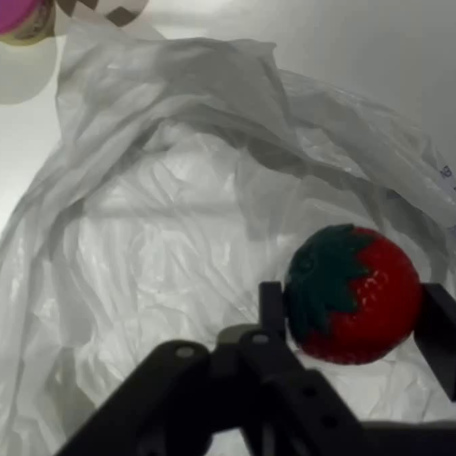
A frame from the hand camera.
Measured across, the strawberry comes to 4.3 centimeters.
